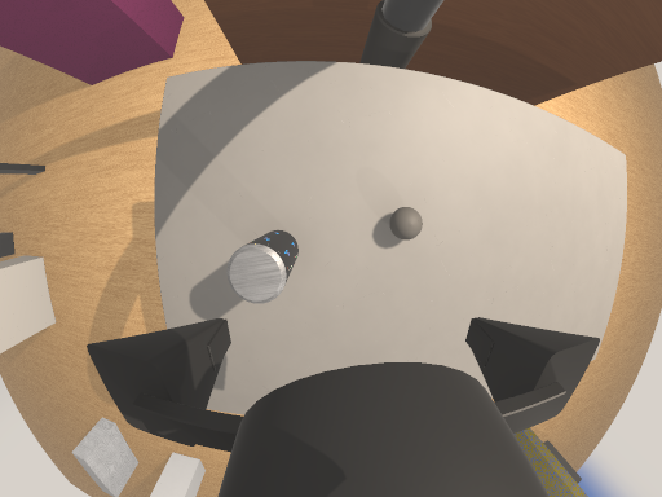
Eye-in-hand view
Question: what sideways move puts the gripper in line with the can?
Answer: 2.5 inches left.

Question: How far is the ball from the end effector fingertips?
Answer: 9.0 inches.

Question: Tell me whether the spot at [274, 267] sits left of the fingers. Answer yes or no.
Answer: Yes.

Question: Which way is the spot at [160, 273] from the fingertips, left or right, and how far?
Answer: 10.6 inches left.

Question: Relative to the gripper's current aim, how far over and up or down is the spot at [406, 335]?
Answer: 4.2 inches right / 6.7 inches down.

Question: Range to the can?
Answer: 8.3 inches.

